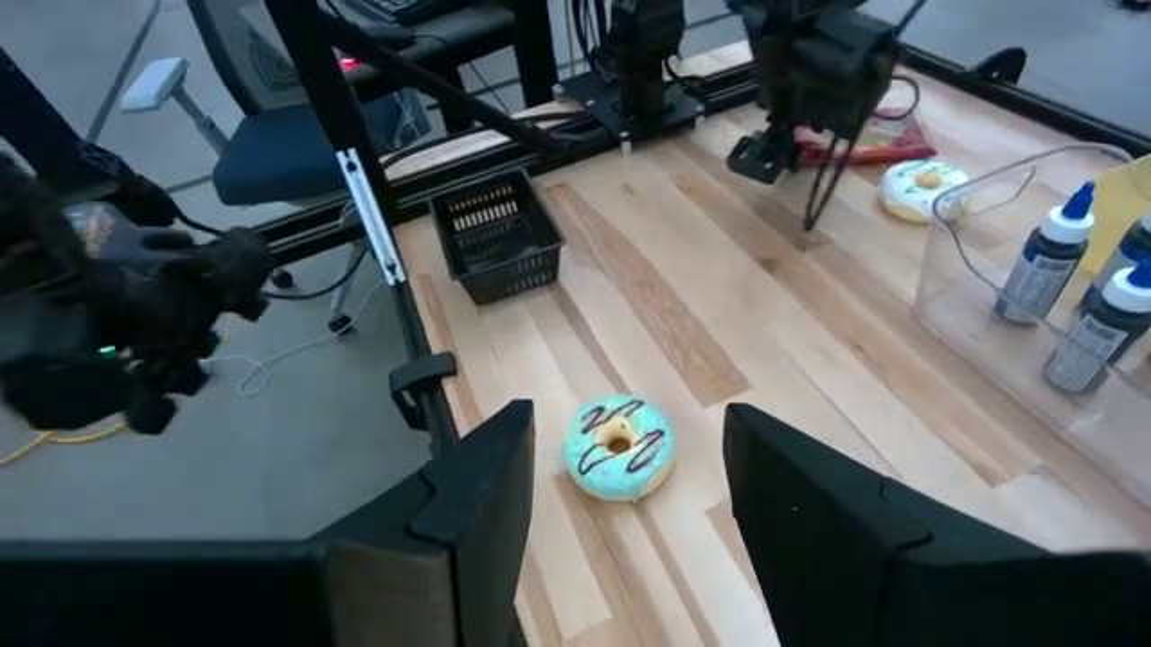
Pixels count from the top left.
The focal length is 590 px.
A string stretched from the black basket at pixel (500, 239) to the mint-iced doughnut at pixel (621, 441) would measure 30.7 centimeters.
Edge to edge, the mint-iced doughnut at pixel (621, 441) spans 7.9 centimeters.
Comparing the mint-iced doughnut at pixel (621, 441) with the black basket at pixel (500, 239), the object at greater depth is the black basket.
